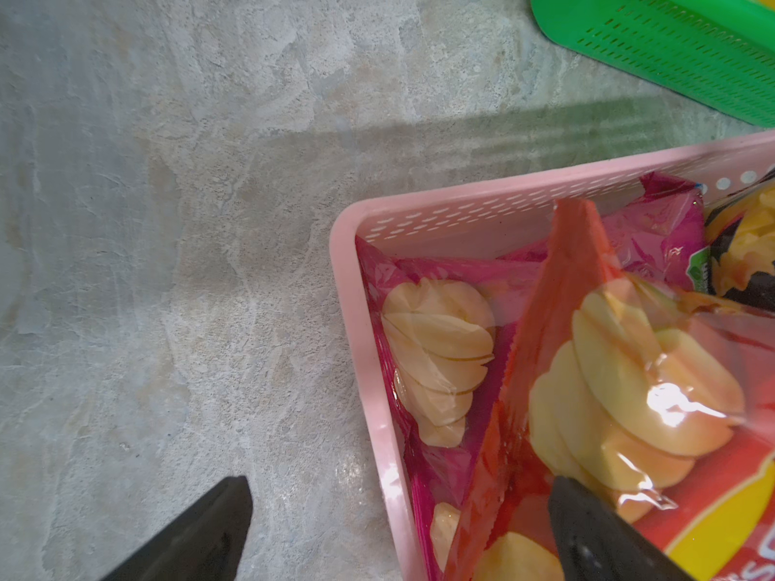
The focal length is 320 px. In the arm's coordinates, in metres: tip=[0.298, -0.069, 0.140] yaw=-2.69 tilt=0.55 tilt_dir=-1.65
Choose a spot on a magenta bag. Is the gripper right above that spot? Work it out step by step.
Magenta bag: pixel (444, 305)
Going straight down, the gripper lands at: (370, 428)
Gap right in the picture ≈ 0.032 m
Gap up in the picture ≈ 0.049 m
Picture right, in the arm's axes = (cos(yaw), sin(yaw)) = (cos(-2.69), sin(-2.69)) = (-0.900, -0.436)
Picture up, in the arm's axes = (-sin(yaw), cos(yaw)) = (0.436, -0.900)
Move = gap right * picture right + gap up * picture up = 0.032 * (-0.900, -0.436) + 0.049 * (0.436, -0.900) = (-0.007, -0.058) m
Goal = tip + move = (0.298, -0.069) + (-0.007, -0.058) = (0.291, -0.127) m
Length of the move = sqrt((-0.007)^2 + (-0.058)^2) = 0.058 m
Lined up (within 0.02 m)? 0.058 >= 0.02, so no
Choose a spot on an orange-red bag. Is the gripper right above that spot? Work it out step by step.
Orange-red bag: pixel (725, 468)
Going straight down, the gripper lands at: (370, 428)
Gap right in the picture ≈ 0.073 m
Gap up in the picture ≈ 0.011 m (as if seen from straight overhead; perspective puts the point's pixel below the landing spot)
Picture right, in the arm's axes = (cos(yaw), sin(yaw)) = (cos(-2.69), sin(-2.69)) = (-0.900, -0.436)
Picture up, in the arm's axes = (-sin(yaw), cos(yaw)) = (0.436, -0.900)
Move = gap right * picture right + gap up * picture up = 0.073 * (-0.900, -0.436) + 0.011 * (0.436, -0.900) = (-0.061, -0.042) m
Goal = tip + move = (0.298, -0.069) + (-0.061, -0.042) = (0.237, -0.111) m
Length of the move = sqrt((-0.061)^2 + (-0.042)^2) = 0.074 m
Lined up (within 0.02 m)? 0.074 >= 0.02, so no
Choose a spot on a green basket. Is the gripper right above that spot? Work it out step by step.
Green basket: pixel (725, 51)
Going straight down, the gripper lands at: (370, 428)
Gap right in the picture ≈ 0.252 m
Gap up in the picture ≈ 0.213 m
Picture right, in the arm's axes = (cos(yaw), sin(yaw)) = (cos(-2.69), sin(-2.69)) = (-0.900, -0.436)
Picture up, in the arm's axes = (-sin(yaw), cos(yaw)) = (0.436, -0.900)
Move = gap right * picture right + gap up * picture up = 0.252 * (-0.900, -0.436) + 0.213 * (0.436, -0.900) = (-0.134, -0.302) m
Goal = tip + move = (0.298, -0.069) + (-0.134, -0.302) = (0.164, -0.371) m
Length of the move = sqrt((-0.134)^2 + (-0.302)^2) = 0.330 m
Lined up (within 0.02 m)? 0.330 >= 0.02, so no
